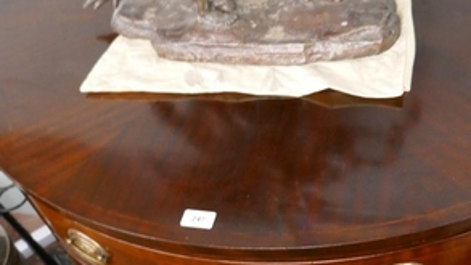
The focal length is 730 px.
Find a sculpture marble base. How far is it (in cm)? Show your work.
Location: (261, 23)
Opposite edges: (113, 23), (399, 23)
Size in pixels = 399 - 113 = 286 px
Real size: about 40.5 cm
Distance = focal length * real size / size in pixels = 730 * 40.5 / 286 = 103.4 cm
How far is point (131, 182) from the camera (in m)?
0.90
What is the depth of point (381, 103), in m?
0.95
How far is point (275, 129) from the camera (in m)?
0.94
